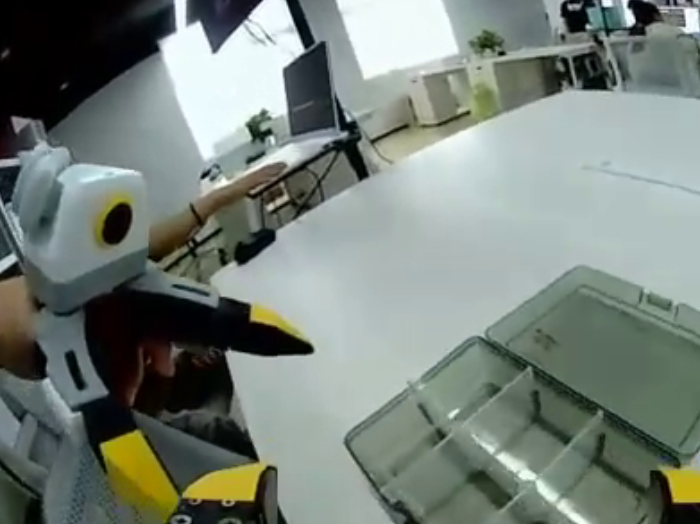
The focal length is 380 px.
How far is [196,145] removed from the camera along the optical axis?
4.11 m

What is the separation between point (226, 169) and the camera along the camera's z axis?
8.748ft

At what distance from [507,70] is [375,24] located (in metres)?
2.04

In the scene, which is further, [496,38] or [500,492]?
[496,38]

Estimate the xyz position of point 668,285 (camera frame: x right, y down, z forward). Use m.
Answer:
(0.272, 0.013, 0.242)

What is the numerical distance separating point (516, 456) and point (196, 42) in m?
4.93

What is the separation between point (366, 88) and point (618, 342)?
5107mm

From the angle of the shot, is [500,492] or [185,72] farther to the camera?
[185,72]

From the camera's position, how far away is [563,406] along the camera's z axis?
18.6cm

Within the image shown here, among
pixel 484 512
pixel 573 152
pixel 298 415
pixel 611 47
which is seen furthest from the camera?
pixel 611 47

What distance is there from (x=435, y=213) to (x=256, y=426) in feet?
1.26

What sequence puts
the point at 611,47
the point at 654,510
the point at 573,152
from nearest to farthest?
the point at 654,510 → the point at 573,152 → the point at 611,47

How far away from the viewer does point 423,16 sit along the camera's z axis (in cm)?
454.0

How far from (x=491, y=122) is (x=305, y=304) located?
2.453 feet

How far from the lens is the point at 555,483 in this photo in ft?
0.49

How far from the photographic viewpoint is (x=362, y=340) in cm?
37.2

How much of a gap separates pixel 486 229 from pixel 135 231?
0.39 meters

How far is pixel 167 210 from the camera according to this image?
416.7cm

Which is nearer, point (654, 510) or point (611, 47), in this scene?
point (654, 510)

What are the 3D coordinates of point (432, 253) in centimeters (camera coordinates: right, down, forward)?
(10.1, -1.1, 45.8)

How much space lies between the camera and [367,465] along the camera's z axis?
0.20m

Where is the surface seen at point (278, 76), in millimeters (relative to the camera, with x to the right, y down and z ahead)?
(-987, -2245, 4176)

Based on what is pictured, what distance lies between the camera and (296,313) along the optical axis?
47.8 centimetres
